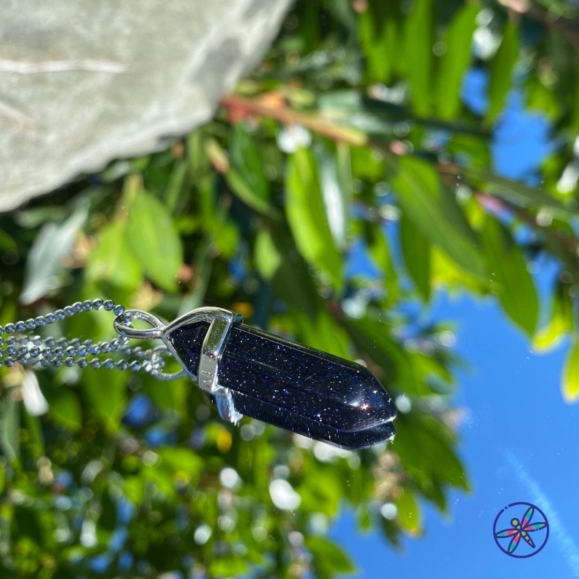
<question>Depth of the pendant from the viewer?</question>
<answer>13.2 cm</answer>
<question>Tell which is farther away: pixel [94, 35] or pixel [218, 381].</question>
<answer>Pixel [94, 35]</answer>
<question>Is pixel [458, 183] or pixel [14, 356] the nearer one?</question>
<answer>Pixel [14, 356]</answer>
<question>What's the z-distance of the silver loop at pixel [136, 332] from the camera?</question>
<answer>14.0 cm</answer>
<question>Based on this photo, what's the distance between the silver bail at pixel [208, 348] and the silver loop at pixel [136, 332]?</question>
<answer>1.2 cm</answer>
